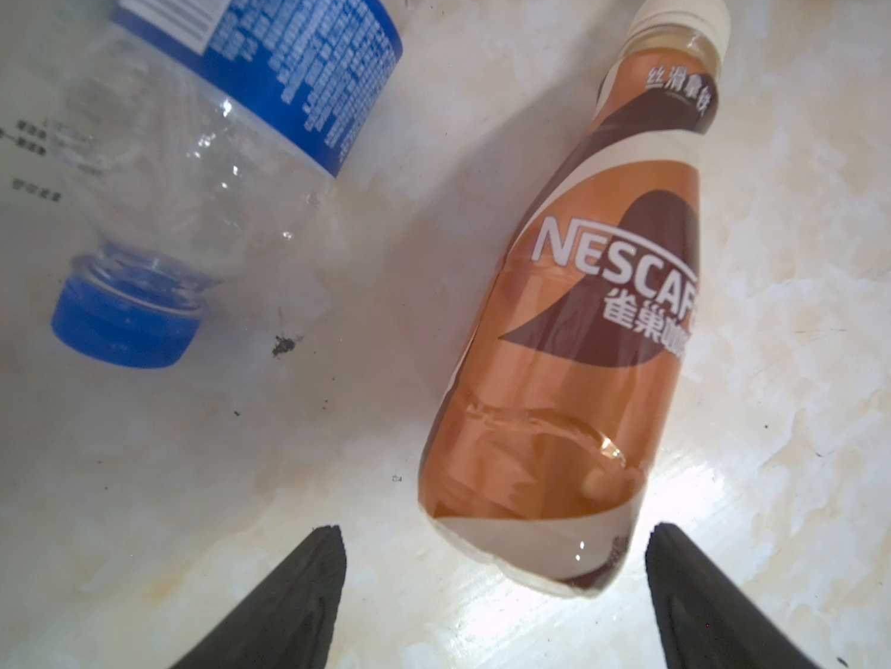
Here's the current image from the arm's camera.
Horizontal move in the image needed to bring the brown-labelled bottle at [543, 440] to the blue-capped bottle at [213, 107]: left.
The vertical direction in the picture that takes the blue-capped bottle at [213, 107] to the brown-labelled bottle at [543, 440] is down.
